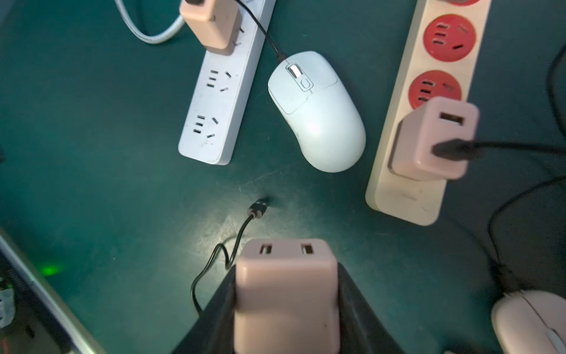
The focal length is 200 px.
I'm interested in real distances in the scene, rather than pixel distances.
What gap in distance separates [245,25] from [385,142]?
0.16 m

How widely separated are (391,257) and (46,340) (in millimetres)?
346

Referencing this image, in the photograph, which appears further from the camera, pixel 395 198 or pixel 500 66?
pixel 500 66

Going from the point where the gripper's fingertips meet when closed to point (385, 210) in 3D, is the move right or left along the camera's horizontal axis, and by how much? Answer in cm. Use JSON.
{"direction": "right", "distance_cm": 7.8}

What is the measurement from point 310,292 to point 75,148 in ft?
1.00

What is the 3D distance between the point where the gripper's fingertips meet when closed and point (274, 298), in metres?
0.02

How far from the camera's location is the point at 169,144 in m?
0.21

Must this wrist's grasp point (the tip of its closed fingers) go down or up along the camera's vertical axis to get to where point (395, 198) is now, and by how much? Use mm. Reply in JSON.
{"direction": "up", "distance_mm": 29}

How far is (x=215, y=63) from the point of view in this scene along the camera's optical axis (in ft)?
0.61

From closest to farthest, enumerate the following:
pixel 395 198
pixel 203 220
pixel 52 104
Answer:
pixel 395 198 → pixel 203 220 → pixel 52 104

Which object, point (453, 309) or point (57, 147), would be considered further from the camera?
point (57, 147)

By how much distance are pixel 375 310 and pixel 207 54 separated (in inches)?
10.39

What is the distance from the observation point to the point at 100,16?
24.7 cm

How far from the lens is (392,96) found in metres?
0.17

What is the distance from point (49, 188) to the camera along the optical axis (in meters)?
0.23

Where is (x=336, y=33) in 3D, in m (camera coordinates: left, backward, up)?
(-0.054, -0.201, 0.127)

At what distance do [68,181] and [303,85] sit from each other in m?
0.28

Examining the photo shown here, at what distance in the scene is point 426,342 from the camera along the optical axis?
0.16 m

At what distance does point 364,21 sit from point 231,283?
0.24 meters

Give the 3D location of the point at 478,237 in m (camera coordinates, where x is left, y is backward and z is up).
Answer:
(-0.164, -0.166, -0.054)

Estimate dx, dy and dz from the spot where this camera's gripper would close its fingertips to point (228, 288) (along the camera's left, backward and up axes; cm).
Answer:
(2.3, 1.5, 0.6)

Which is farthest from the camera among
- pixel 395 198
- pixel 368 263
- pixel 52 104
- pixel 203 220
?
pixel 52 104

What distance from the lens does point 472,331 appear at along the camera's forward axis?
159mm

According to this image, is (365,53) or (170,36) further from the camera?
(170,36)

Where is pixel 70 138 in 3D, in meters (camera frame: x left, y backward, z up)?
(0.252, -0.235, 0.033)

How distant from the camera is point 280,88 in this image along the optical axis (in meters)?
0.17

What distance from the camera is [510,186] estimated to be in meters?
0.17
